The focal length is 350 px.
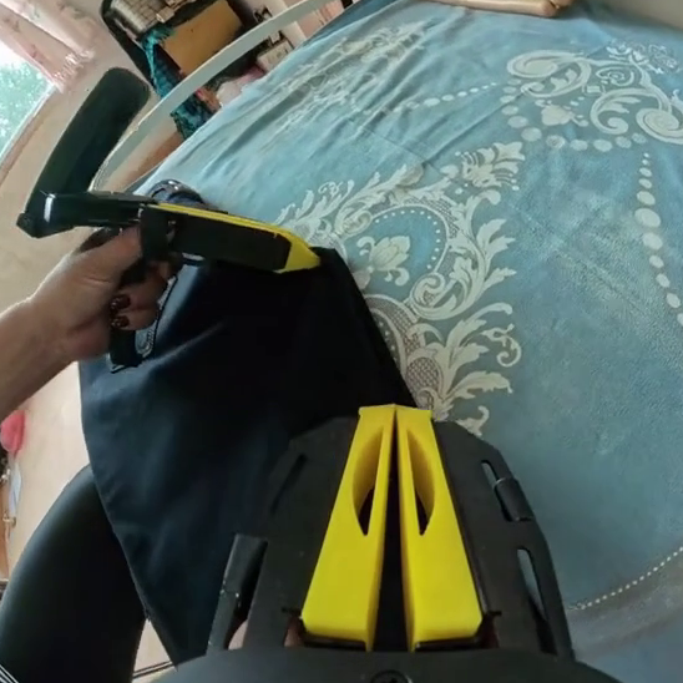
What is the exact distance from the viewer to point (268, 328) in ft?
1.047

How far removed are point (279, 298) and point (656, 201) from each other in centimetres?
36.8

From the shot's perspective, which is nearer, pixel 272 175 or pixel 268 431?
pixel 268 431

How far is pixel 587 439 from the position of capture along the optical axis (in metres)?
0.195

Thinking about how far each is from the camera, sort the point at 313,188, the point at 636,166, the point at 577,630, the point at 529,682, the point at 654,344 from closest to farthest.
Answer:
the point at 529,682, the point at 577,630, the point at 654,344, the point at 636,166, the point at 313,188

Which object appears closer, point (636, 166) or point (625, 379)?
point (625, 379)

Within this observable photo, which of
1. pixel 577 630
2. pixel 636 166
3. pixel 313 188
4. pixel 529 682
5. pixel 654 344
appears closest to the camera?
pixel 529 682

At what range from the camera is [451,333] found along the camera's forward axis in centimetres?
27.7

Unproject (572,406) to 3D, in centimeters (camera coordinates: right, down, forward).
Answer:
(16.2, 4.0, 20.9)

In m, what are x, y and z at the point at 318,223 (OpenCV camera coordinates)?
(-0.029, -0.137, 0.407)

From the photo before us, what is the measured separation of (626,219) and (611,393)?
6.63 inches

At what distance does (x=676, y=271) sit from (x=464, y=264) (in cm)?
18.7

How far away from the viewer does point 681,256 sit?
20.7 centimetres

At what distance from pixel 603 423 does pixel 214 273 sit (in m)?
0.379

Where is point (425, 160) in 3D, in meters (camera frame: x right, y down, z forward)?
(0.088, -0.212, 0.377)

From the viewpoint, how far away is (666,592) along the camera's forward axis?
121 millimetres

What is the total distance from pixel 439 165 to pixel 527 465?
324mm

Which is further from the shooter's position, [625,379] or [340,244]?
[340,244]

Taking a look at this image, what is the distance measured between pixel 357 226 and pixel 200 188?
0.393 meters

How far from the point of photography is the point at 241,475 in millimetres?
280

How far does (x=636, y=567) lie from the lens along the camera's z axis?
140 mm

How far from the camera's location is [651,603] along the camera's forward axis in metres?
0.123

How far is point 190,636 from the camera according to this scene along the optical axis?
23.8 cm
